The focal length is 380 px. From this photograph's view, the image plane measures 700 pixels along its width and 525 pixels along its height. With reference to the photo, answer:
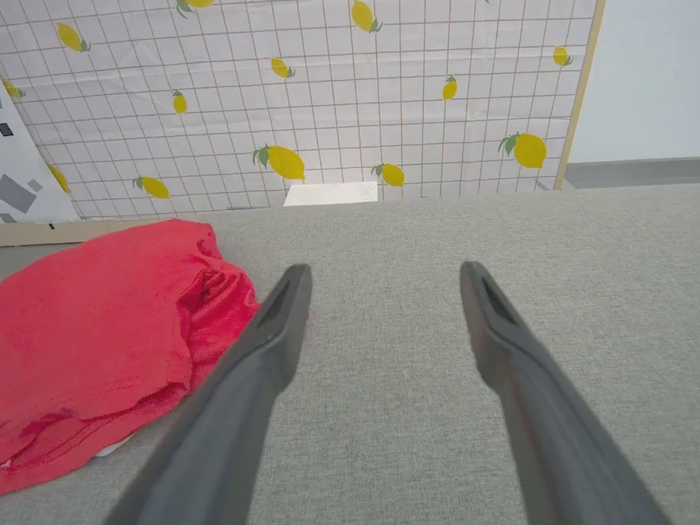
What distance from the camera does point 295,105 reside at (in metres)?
0.796

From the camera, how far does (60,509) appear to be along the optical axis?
0.209 metres

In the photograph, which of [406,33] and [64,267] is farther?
[406,33]

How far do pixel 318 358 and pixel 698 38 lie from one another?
116.8cm

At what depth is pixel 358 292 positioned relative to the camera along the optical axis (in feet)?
1.001

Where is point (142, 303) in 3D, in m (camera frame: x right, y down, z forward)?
(-0.136, 0.027, 0.258)

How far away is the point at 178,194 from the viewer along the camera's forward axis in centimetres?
93.7

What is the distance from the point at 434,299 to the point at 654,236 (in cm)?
22.1

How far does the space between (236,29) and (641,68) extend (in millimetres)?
935

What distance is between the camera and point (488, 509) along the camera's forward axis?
185 millimetres

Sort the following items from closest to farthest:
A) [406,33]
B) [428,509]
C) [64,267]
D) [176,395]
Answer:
[428,509], [176,395], [64,267], [406,33]

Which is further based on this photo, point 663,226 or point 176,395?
point 663,226

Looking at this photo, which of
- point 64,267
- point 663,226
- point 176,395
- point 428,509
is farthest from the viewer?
point 663,226

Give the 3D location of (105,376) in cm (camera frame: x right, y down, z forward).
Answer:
(-14.3, 6.6, 23.1)

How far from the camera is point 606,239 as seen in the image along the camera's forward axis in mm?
328

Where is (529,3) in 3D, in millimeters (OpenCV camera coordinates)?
(328, -477, 659)

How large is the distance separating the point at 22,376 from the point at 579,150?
3.857ft

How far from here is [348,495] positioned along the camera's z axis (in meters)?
0.196

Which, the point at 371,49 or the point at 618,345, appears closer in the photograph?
the point at 618,345

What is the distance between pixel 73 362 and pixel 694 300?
42.7 cm

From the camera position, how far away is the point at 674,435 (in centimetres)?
19.5

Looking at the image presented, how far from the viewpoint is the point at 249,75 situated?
29.97 inches

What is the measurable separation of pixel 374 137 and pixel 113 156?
0.590 meters
